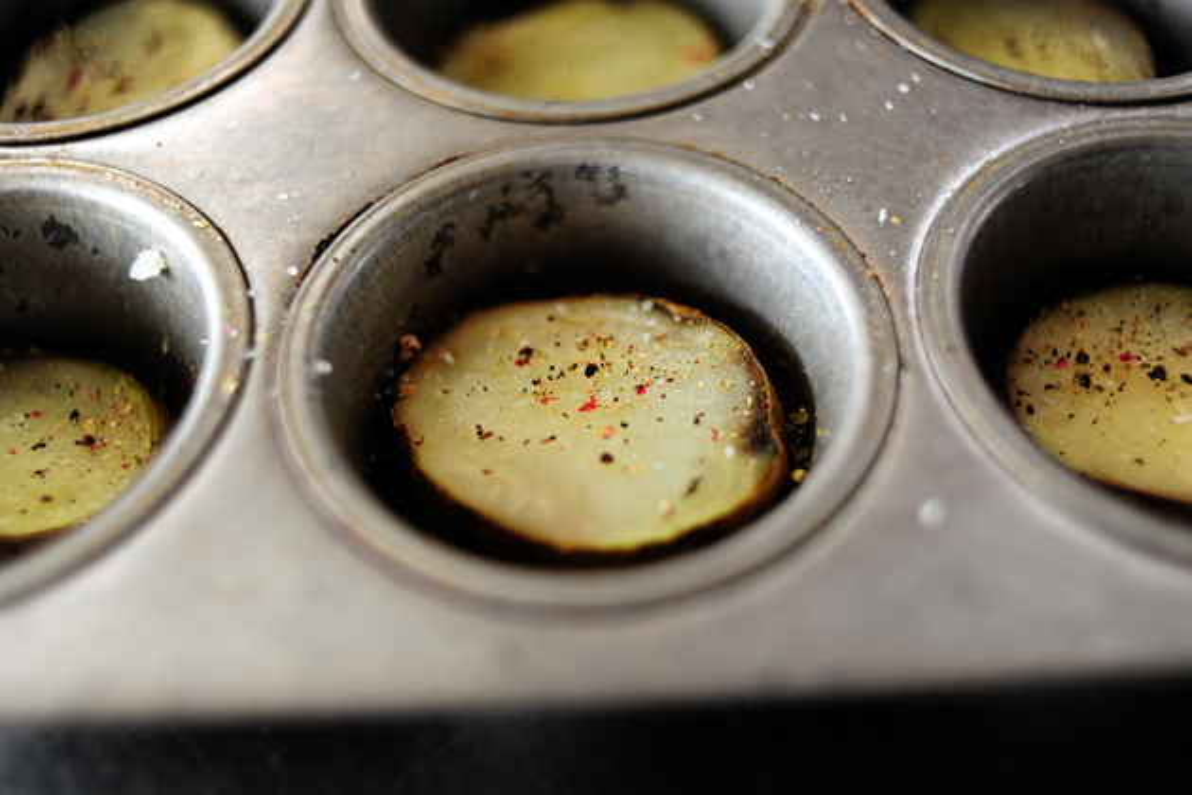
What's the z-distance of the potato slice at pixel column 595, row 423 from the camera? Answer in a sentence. The camera's distance to the potato slice at pixel column 595, row 423 comes out to 12.1 centimeters.
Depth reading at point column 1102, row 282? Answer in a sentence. The depth of point column 1102, row 282 is 14.0 centimeters.
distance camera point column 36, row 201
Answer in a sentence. In this image, the depth of point column 36, row 201 is roughly 13.1 centimeters.
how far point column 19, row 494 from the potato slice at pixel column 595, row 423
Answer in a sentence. The vector from point column 19, row 494 to the potato slice at pixel column 595, row 423 has a length of 7.1 centimeters.
